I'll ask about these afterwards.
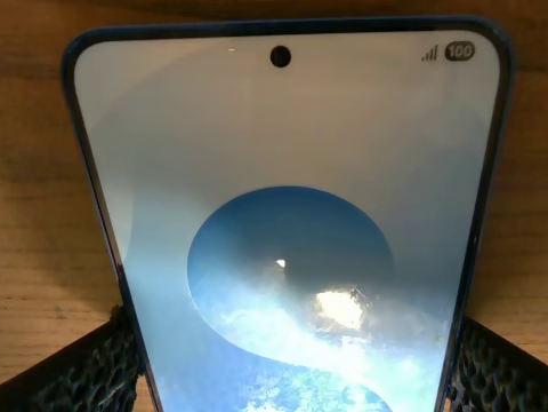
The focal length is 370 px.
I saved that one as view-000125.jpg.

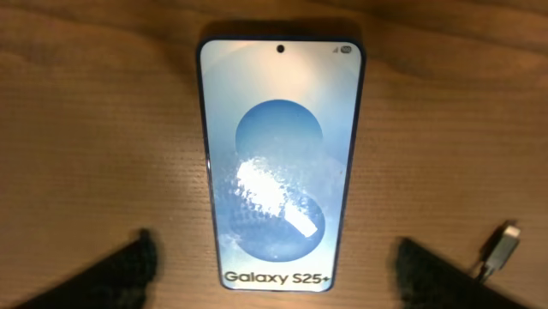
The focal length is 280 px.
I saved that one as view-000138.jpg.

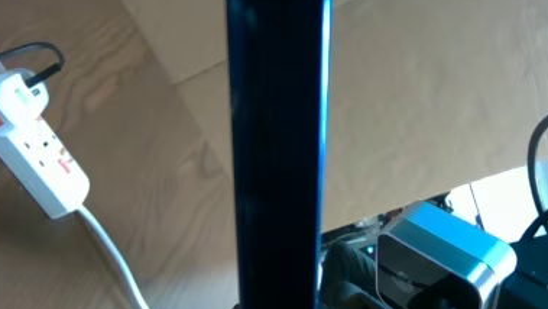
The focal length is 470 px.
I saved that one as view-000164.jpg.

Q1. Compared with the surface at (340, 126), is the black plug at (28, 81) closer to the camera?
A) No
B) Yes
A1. B

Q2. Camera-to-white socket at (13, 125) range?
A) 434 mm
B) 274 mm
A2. A

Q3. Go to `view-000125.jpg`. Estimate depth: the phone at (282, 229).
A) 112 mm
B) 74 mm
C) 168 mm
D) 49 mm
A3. B

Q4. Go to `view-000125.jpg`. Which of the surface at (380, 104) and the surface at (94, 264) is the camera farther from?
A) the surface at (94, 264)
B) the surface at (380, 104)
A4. A

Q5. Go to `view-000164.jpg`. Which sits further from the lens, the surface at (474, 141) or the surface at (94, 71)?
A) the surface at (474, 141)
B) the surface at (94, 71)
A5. A

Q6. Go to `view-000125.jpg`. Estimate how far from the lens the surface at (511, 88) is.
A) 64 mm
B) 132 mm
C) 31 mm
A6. A

